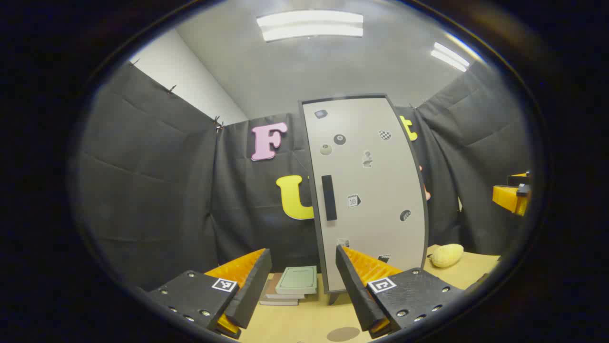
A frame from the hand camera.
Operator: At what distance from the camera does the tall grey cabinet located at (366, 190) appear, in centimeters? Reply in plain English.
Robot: Seen from the camera, the tall grey cabinet located at (366, 190) lies at a depth of 47.3 centimeters.
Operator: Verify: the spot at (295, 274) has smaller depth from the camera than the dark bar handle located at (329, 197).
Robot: no
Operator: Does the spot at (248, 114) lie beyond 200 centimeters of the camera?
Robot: yes
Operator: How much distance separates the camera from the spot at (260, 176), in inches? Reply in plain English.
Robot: The distance between the lens and the spot at (260, 176) is 42.4 inches.
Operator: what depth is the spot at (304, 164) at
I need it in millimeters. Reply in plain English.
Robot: Seen from the camera, the spot at (304, 164) lies at a depth of 1092 millimeters.
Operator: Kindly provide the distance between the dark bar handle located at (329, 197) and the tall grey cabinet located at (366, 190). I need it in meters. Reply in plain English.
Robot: The vector from the dark bar handle located at (329, 197) to the tall grey cabinet located at (366, 190) has a length of 0.131 meters.
